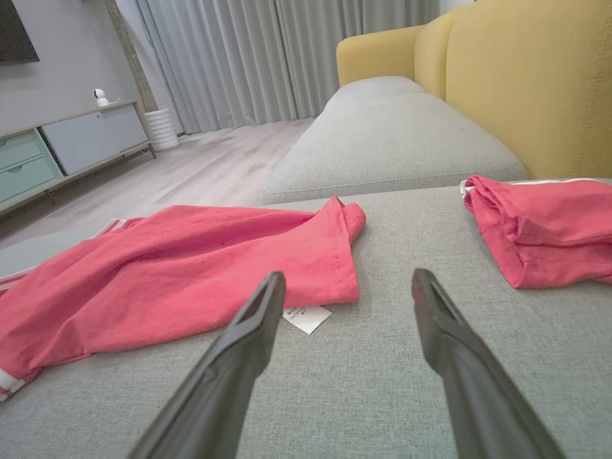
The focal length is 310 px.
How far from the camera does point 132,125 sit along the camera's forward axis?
9.423ft

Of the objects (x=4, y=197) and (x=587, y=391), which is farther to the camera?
(x=4, y=197)

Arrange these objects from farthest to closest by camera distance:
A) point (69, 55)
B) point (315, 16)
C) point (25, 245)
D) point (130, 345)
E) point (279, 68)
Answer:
point (279, 68) > point (315, 16) > point (69, 55) > point (25, 245) > point (130, 345)

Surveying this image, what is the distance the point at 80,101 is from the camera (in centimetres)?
279.4

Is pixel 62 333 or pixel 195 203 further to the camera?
pixel 195 203

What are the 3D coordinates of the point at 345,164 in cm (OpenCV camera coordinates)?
(8.4, -13.4, 65.9)

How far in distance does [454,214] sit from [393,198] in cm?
10.2

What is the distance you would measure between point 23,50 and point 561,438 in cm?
328.0

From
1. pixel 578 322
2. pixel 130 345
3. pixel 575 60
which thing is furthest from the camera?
pixel 575 60

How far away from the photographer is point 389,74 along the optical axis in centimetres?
257.2

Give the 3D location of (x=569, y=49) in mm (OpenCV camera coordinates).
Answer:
(415, -288, 458)

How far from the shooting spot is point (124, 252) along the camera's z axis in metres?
0.286

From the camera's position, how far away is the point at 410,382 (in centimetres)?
17.5

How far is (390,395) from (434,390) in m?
0.026

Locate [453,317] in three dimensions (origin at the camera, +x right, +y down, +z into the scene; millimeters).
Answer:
(40, 24, 79)

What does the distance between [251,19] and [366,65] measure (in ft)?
5.235

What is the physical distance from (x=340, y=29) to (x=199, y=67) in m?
1.639

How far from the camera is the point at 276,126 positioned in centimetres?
355.9

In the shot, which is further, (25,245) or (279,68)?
(279,68)

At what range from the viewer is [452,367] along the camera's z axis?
0.225ft

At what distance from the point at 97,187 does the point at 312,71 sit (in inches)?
94.06

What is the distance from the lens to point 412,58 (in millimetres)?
2461

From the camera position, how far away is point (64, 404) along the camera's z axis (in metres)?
0.221
